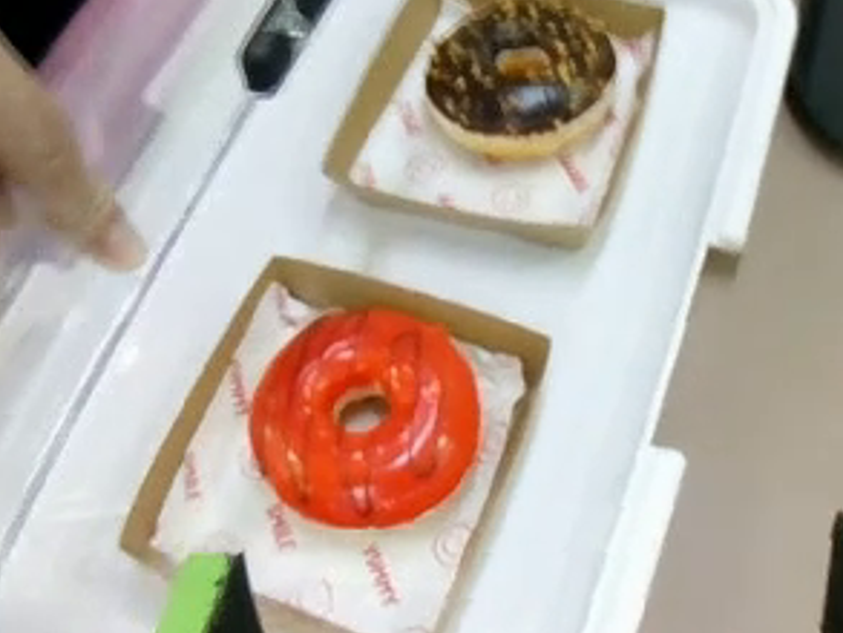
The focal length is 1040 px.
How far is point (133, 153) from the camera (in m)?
0.275
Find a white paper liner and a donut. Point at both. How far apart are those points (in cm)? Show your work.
White paper liner: at (381, 588), depth ≈ 39.6 cm
Donut: at (340, 473), depth ≈ 38.7 cm
Gap across the image ≈ 5.1 cm
Depth gap = 39.6 - 38.7 = 0.9 cm
Distance = √(gap across the image² + depth gap²) = √(5.1² + 0.9²) = 5.2 cm
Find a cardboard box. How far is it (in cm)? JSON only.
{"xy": [622, 15], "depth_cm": 52.4}
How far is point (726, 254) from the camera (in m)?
0.468
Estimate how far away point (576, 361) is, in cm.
44.1
